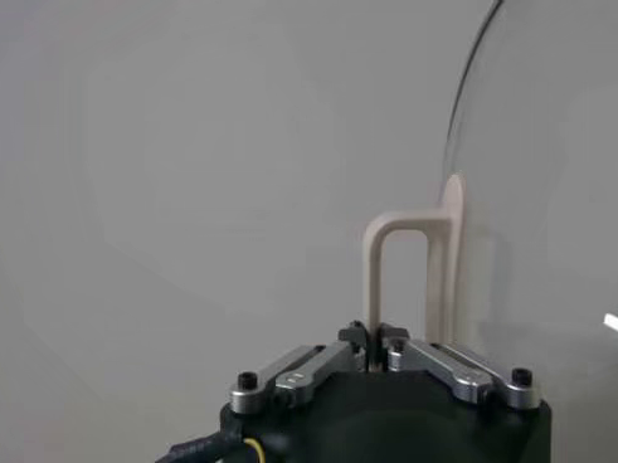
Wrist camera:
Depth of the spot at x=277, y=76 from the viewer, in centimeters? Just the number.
54
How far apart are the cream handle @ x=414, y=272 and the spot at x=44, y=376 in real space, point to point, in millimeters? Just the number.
638
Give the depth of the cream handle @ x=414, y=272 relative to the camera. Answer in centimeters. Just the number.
55
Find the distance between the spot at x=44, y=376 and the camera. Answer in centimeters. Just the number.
73
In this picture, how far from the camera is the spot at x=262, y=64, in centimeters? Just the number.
54
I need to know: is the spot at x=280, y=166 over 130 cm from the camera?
No
